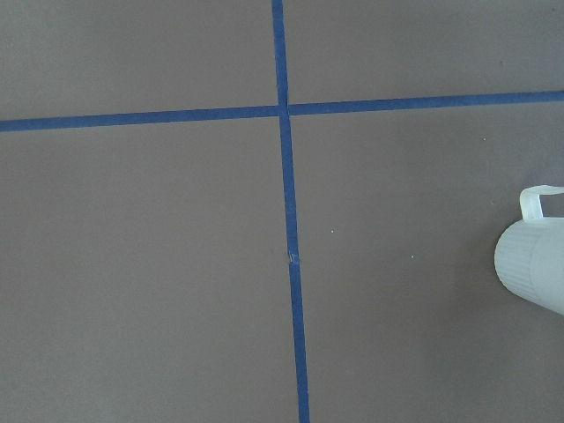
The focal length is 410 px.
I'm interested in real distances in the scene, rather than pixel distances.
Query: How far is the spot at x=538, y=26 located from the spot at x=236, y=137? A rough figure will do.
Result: 0.29 m
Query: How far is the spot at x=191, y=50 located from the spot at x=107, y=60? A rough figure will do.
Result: 0.08 m
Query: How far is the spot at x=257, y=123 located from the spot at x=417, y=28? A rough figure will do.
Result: 0.17 m
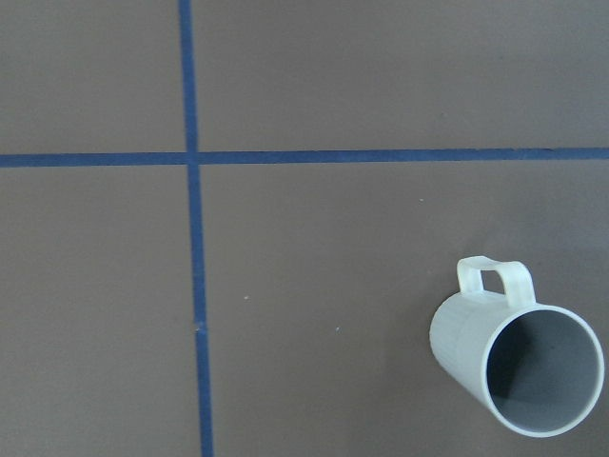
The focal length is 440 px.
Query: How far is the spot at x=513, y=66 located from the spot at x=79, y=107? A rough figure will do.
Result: 0.36 m
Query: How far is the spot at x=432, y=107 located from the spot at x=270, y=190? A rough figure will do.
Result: 0.15 m
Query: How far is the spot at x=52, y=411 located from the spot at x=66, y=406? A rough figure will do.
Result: 0.01 m
